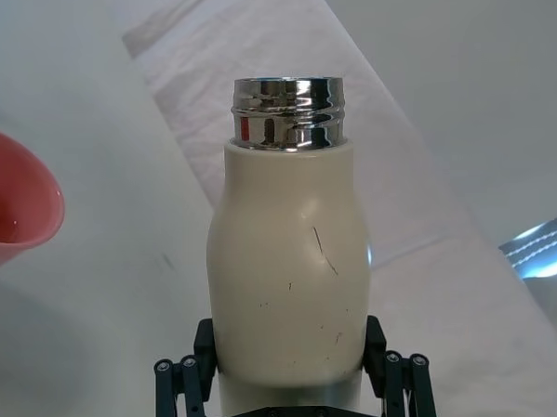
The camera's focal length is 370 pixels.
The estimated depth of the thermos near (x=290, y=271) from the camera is 0.12 metres.
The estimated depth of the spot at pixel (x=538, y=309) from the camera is 0.49 metres.
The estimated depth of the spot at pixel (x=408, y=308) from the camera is 0.53 metres.
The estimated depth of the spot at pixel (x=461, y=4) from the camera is 0.71 metres.
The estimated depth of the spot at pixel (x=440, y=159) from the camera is 0.77 metres.
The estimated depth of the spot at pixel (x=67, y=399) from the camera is 0.22 metres.
